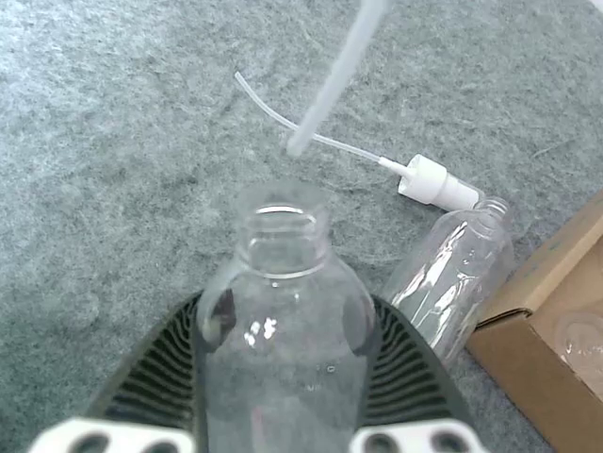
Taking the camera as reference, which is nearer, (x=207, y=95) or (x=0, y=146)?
(x=0, y=146)

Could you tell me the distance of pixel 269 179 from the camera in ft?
0.72

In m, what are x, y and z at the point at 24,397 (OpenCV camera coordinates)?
(-0.108, 0.064, 0.159)

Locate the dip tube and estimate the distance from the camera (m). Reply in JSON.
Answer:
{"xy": [330, 85], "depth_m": 0.256}

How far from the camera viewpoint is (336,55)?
269mm

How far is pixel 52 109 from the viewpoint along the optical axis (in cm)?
21.4

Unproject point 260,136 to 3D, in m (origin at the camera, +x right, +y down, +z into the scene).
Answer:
(-0.027, -0.049, 0.229)

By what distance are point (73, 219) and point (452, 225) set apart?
0.19 metres

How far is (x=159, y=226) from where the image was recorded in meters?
0.20

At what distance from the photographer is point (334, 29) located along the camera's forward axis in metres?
0.28

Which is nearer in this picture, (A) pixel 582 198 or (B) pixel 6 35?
(B) pixel 6 35

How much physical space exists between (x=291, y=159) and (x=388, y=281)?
0.08 metres

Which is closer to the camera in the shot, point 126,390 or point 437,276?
point 126,390

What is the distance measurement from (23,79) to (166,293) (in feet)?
0.46

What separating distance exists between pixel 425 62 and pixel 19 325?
266mm

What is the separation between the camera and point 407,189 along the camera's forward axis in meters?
0.22

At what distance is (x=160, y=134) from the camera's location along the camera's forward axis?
0.22 m

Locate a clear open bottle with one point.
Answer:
[284, 293]

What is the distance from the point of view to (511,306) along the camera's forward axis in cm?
16.7
